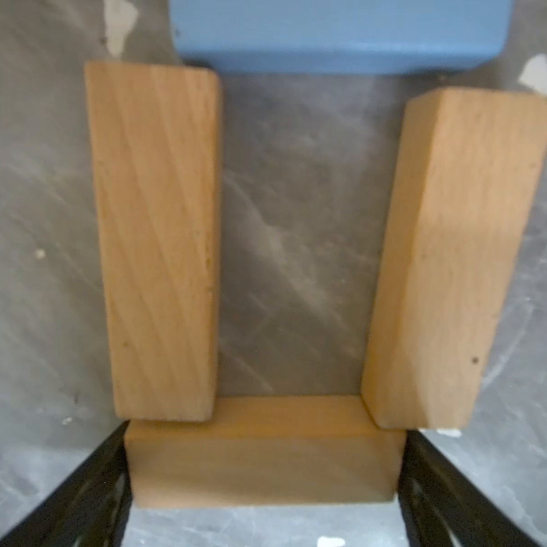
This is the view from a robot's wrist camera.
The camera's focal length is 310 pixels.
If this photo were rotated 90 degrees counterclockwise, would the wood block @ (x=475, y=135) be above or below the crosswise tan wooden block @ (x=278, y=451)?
Above.
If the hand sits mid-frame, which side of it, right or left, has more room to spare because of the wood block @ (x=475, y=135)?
Left.
